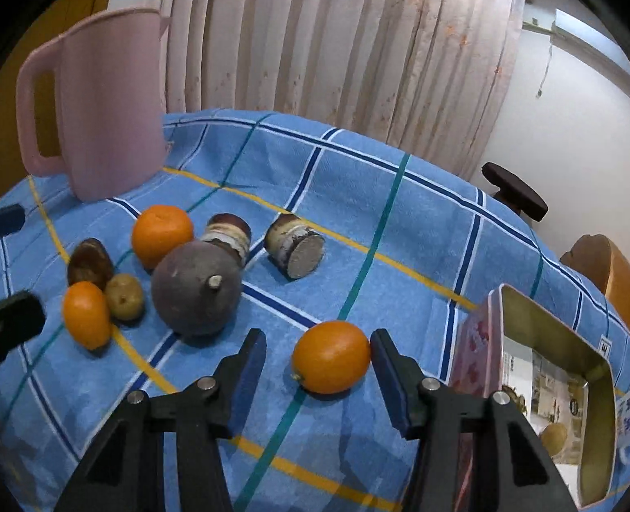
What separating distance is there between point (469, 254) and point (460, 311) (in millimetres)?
47

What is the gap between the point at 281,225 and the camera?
0.162m

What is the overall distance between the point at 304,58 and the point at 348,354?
1.042 metres

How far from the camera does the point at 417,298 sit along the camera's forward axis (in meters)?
0.174

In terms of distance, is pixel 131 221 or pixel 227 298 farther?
pixel 131 221

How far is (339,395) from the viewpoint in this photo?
11.7cm

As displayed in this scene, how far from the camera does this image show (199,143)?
26.1cm

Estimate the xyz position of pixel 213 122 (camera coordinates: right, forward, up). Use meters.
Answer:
(-0.122, 0.256, 0.163)

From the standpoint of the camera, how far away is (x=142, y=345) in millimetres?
113

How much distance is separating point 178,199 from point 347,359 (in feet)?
0.679

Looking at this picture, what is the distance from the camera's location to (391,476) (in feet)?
0.281

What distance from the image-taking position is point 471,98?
127.1 cm

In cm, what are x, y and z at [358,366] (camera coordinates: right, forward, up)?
(1.9, 10.3, -4.9)

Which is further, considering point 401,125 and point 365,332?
point 401,125

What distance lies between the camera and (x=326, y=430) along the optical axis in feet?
0.334

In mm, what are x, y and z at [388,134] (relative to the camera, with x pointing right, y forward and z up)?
(361, 1113, 609)

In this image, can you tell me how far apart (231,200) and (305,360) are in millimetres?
165

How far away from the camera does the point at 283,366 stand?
0.408 feet

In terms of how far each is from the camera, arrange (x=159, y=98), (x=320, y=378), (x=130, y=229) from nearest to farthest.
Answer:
(x=320, y=378) → (x=130, y=229) → (x=159, y=98)

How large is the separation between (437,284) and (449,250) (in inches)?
1.17

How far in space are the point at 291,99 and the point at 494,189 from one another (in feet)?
6.625

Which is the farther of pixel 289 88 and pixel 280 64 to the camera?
pixel 289 88

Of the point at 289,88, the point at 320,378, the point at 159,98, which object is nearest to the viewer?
the point at 320,378
